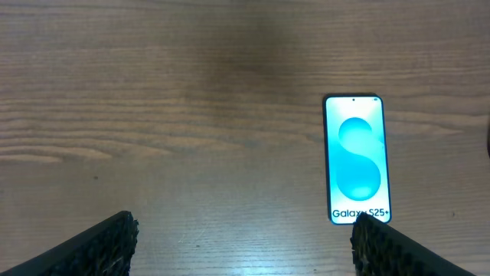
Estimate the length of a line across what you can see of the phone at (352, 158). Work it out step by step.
Real size ≈ 7.5 cm
Opposite edges: (326, 160), (386, 157)
Size in pixels = √((386 - 326)² + (160 - 157)²) = 60 px
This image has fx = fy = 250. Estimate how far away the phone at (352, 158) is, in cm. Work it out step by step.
Distance from the camera = focal length · real size / size in pixels = 250 · 7.5 / 60 = 31.2 cm
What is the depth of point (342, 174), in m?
0.302
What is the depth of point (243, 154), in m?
0.308
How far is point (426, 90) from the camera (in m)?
0.327
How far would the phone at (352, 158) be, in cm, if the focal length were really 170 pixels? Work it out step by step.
Distance from the camera = focal length · real size / size in pixels = 170 · 7.5 / 60 = 21.2 cm
